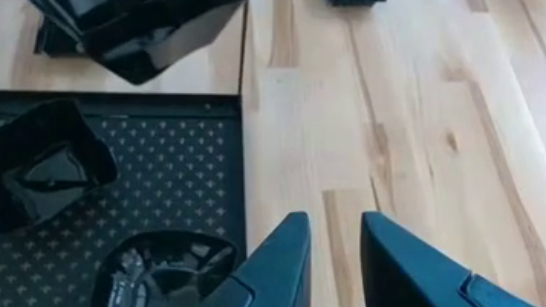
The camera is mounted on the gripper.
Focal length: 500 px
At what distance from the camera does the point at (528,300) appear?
Roughly 378 millimetres from the viewpoint.
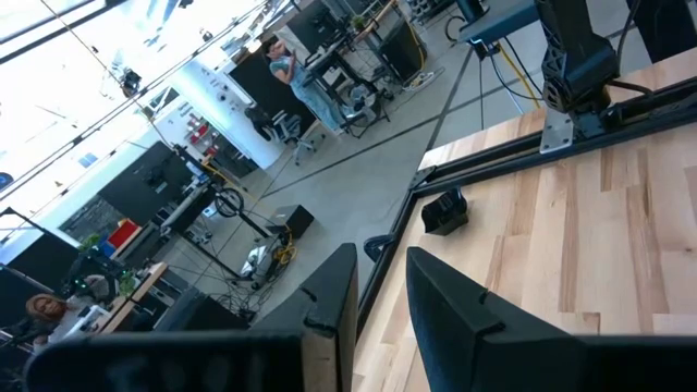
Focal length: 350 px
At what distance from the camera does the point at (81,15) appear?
Roughly 3516 millimetres from the viewpoint.
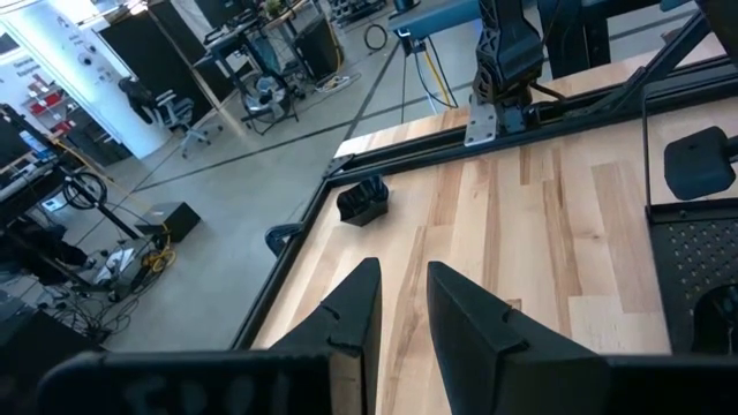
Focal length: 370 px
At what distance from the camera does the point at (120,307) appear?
Roughly 2648 millimetres from the viewpoint.
